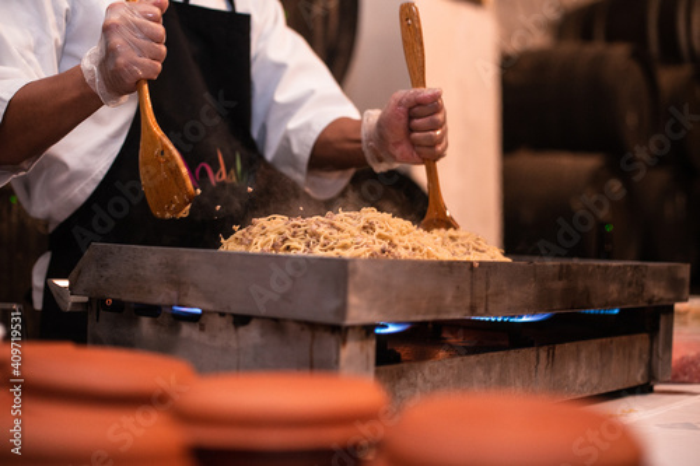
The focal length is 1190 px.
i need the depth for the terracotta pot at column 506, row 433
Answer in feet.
About 3.4 ft from the camera.
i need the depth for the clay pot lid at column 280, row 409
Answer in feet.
About 3.6 ft from the camera.
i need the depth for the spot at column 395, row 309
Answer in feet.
About 4.6 ft from the camera.
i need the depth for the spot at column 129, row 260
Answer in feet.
About 5.0 ft from the camera.
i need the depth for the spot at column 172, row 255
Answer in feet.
About 4.9 ft from the camera.
